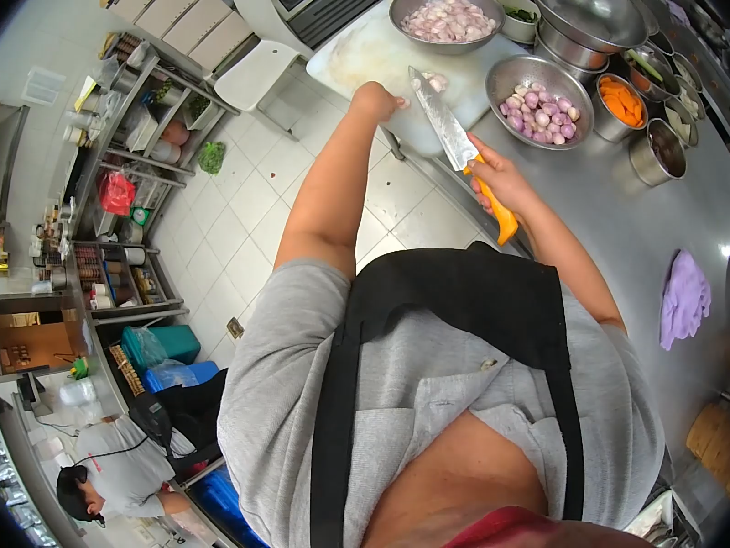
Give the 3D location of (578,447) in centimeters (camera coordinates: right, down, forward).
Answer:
(13.8, 11.4, 11.7)

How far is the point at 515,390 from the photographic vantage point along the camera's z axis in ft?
0.54

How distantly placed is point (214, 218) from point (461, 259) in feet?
5.95

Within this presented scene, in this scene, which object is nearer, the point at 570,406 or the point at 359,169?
the point at 570,406

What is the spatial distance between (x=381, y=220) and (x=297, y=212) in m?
1.04

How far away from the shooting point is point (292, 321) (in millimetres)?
209

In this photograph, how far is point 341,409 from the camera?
0.508 ft

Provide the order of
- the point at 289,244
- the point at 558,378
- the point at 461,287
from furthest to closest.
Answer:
the point at 289,244
the point at 461,287
the point at 558,378

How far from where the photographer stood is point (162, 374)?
1.15 meters

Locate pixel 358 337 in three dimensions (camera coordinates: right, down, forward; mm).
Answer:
(-5, 44, 196)

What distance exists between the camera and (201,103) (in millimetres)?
1455

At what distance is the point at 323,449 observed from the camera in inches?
5.50

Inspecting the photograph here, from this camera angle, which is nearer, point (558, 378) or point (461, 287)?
point (558, 378)

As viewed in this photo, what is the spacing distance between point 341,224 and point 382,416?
0.797 ft

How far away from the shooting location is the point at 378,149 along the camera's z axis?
127.8cm

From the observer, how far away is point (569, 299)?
20.7 centimetres

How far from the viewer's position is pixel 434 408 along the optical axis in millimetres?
142

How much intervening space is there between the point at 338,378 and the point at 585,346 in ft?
0.64

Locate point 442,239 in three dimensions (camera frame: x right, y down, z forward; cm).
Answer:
(35.4, -15.8, 125.8)

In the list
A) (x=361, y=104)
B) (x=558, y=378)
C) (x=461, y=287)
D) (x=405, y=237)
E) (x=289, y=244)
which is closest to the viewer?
(x=558, y=378)

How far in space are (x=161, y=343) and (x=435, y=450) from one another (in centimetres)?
160.4

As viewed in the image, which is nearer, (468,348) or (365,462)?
(365,462)

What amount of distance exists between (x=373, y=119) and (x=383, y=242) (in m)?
0.99
